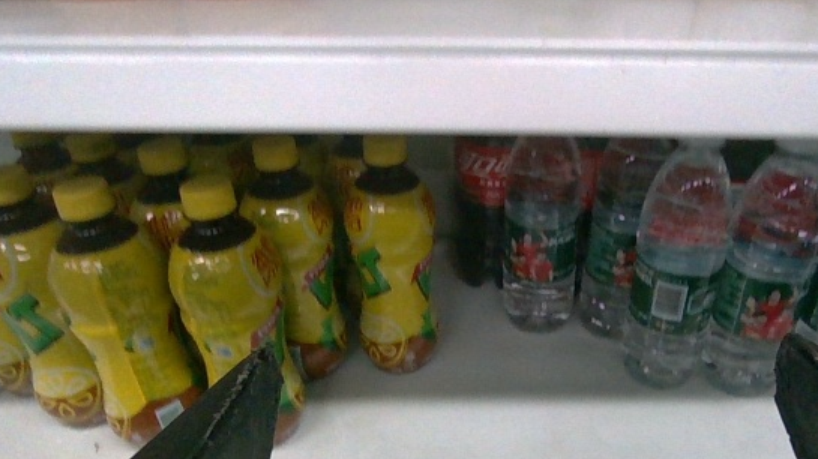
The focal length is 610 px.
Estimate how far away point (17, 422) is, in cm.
46.5
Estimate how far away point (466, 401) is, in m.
0.486
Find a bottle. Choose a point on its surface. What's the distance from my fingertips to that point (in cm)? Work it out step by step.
Where the fingertips would meet: pixel (522, 372), depth ≈ 10.0 cm
Bottle: pixel (781, 216), depth ≈ 40.5 cm
Forward = object depth - fingertip depth = 40.5 - 10.0 = 30.5 cm
Right of the fingertips ≈ 20.2 cm
Down from the fingertips ≈ -3.6 cm
Total distance = √(forward² + right² + down²) = √(30.5² + 20.2² + (-3.6)²) = 36.8 cm
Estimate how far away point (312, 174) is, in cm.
47.3
